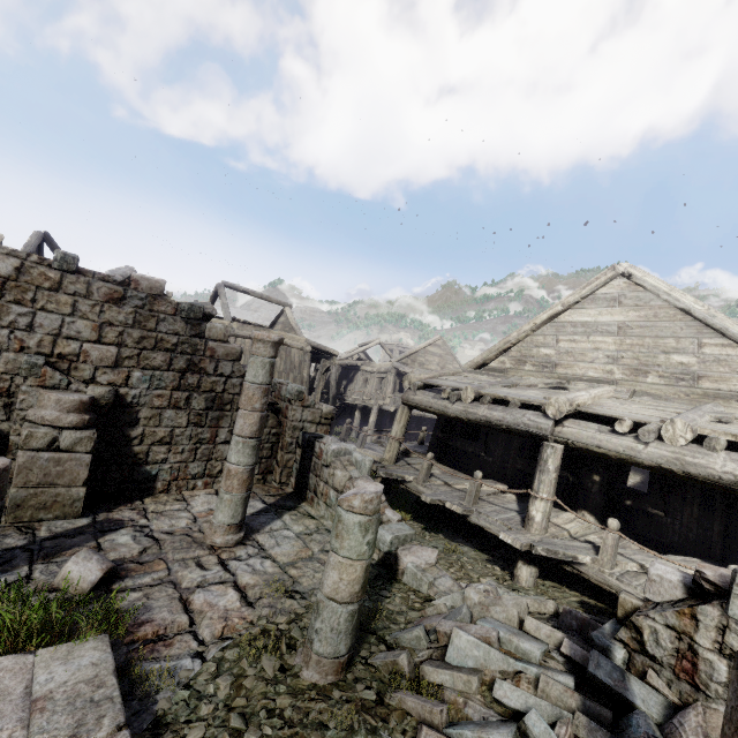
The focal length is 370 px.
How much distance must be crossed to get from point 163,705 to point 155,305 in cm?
690

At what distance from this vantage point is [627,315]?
28.9 feet

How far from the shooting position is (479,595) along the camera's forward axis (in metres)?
5.58

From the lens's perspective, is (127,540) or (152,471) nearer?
(127,540)

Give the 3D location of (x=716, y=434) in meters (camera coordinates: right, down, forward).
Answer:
(5.36, 1.00, 5.69)

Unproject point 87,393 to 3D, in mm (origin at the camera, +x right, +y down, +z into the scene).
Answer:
(-5405, 475, 7074)

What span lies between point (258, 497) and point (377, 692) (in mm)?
5944

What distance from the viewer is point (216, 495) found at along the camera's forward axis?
8859 mm

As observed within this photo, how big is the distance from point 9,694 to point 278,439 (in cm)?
719

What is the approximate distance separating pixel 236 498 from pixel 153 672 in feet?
10.00

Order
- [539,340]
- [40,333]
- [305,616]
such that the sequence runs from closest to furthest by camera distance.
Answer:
[305,616], [40,333], [539,340]

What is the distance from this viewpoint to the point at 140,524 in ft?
23.0

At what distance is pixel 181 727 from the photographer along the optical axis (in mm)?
3361

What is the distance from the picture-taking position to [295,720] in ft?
11.6

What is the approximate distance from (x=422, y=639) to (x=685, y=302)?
8.44 metres

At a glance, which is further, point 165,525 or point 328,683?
point 165,525

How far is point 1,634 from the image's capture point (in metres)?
3.70

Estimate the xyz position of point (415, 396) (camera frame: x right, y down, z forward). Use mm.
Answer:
(1330, 772, 10508)

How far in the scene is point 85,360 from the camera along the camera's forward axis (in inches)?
287

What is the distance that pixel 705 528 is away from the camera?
277 inches

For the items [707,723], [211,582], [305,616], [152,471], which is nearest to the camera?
[707,723]

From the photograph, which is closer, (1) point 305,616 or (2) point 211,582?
(1) point 305,616

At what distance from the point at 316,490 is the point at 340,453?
115 centimetres
